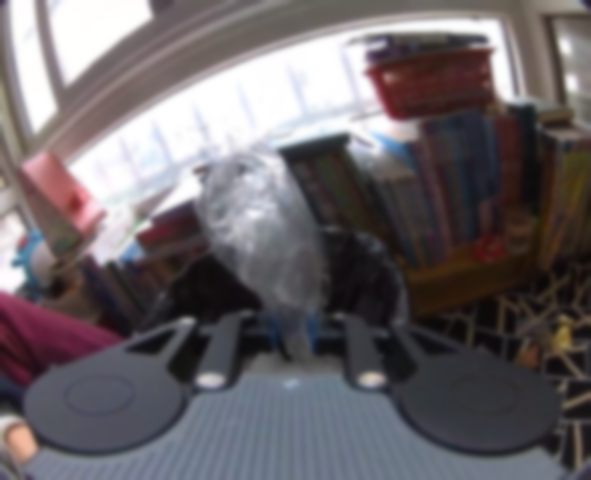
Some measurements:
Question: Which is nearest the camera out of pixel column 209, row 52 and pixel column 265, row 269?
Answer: Pixel column 265, row 269.

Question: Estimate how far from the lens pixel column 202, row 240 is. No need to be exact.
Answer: ~43 cm.

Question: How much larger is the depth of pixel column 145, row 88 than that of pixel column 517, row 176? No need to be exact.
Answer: ~12 cm.

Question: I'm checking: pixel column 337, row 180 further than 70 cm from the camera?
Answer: No.

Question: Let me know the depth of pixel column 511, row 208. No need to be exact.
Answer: ~35 cm.

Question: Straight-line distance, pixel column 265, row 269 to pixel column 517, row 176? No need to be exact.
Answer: ~45 cm.

